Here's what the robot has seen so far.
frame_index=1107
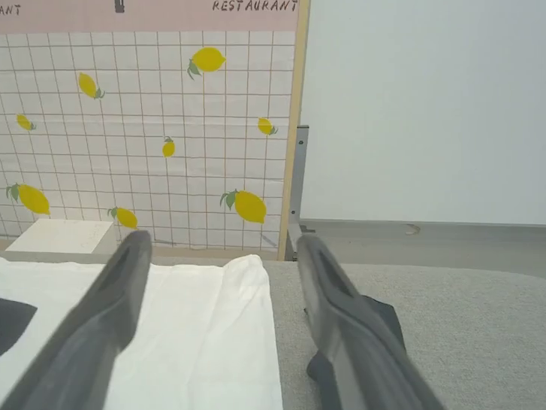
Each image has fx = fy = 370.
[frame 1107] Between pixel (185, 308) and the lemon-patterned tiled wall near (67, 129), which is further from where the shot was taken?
The lemon-patterned tiled wall near (67, 129).

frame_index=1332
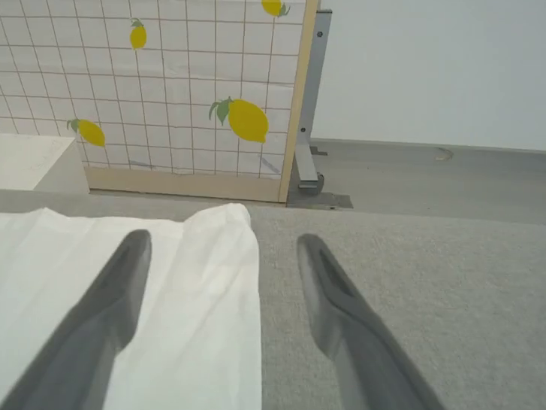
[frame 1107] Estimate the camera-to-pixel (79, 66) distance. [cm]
79.4 cm.

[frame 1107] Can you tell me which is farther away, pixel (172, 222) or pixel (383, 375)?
Pixel (172, 222).

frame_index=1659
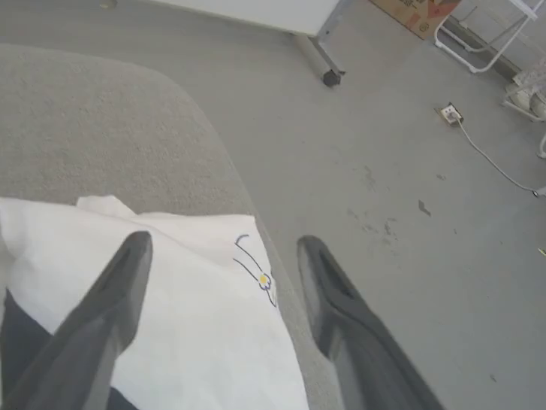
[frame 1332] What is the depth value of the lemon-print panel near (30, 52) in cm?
64.4 cm.

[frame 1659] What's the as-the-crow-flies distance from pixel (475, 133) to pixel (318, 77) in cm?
92.4 cm.

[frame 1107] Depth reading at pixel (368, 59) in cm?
98.8 cm.

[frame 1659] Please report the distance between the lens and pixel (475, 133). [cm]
190.3 cm.

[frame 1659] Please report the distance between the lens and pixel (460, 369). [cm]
99.3 cm.

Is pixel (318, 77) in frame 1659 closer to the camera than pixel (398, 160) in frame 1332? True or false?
False.

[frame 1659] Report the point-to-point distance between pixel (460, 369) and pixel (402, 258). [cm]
30.0 cm.

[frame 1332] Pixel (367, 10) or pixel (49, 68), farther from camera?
Pixel (367, 10).

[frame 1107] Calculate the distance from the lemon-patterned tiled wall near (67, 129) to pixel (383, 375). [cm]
96.8 cm.

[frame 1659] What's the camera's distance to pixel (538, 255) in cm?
155.5 cm.

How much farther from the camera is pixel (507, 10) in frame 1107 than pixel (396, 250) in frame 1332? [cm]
69.0 cm.

